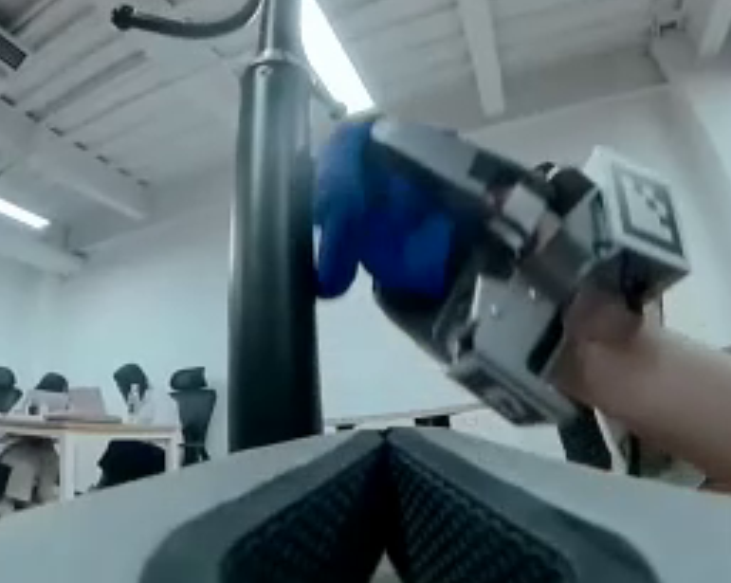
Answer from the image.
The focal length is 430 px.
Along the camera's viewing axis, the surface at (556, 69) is 10 ft out.
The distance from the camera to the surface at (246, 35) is 8 ft.
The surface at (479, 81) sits 9 ft from the camera.
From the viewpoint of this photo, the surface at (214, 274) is 12 ft away.
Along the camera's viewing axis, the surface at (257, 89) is 1 ft out.
